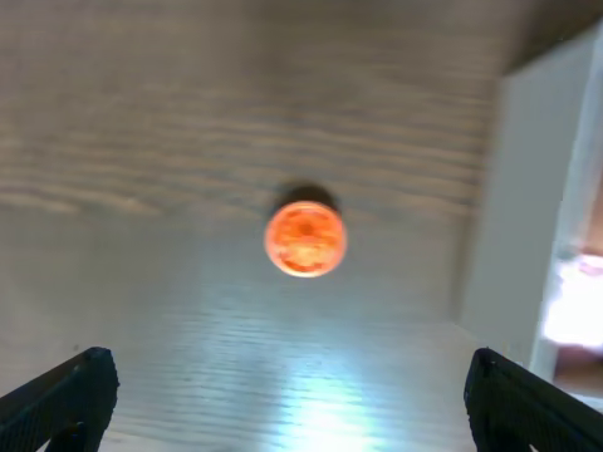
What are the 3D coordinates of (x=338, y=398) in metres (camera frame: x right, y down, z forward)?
(0.028, 0.134, 0.316)

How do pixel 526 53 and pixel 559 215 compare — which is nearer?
pixel 559 215

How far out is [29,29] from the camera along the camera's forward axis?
0.286 m

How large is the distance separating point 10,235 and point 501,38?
0.391 m

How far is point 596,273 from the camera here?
262 mm

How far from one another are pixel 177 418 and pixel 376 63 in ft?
1.012

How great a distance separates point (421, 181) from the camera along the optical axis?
0.304m

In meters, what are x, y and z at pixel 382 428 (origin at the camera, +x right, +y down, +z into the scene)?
(0.063, 0.158, 0.319)

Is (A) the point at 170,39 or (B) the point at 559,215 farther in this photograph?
(A) the point at 170,39

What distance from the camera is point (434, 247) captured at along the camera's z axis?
30.9 centimetres

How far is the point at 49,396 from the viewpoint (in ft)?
0.230

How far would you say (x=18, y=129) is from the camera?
0.291 meters

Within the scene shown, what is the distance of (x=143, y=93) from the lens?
0.292 metres

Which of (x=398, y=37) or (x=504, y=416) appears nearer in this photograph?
(x=504, y=416)

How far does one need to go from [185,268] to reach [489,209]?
0.221 metres

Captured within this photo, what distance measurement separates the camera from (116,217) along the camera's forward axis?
0.981 feet

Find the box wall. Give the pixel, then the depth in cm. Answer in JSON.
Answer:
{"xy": [533, 215], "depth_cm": 23.0}
